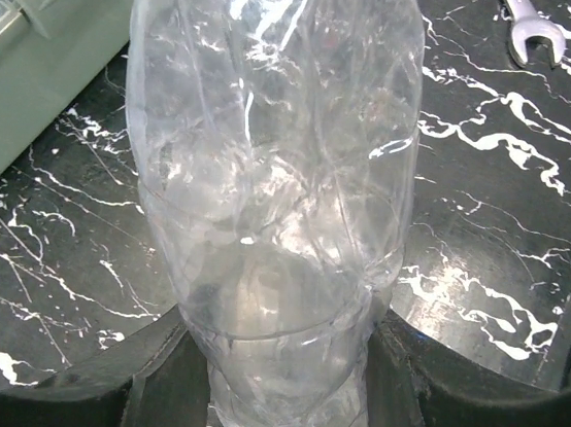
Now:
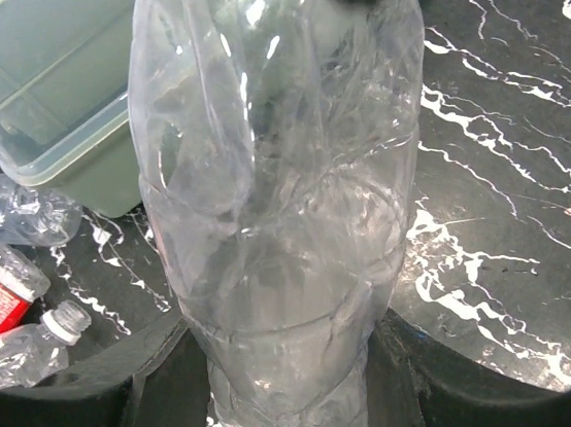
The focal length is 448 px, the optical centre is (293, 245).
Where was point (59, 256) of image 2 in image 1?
out of view
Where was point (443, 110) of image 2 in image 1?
hidden
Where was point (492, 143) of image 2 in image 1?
hidden
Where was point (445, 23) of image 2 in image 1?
out of view
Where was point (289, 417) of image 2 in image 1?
moved
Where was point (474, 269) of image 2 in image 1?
hidden
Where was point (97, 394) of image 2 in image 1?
on the gripper
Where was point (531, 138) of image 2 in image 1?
hidden
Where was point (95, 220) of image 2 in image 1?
out of view
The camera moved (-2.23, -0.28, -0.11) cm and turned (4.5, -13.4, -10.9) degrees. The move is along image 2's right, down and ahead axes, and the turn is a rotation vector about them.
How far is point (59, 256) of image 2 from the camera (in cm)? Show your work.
Match in image 1: out of view, so can't triangulate
Depth ≈ 39.9 cm
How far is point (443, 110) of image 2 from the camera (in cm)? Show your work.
Match in image 1: hidden, so can't triangulate
Depth ≈ 38.5 cm
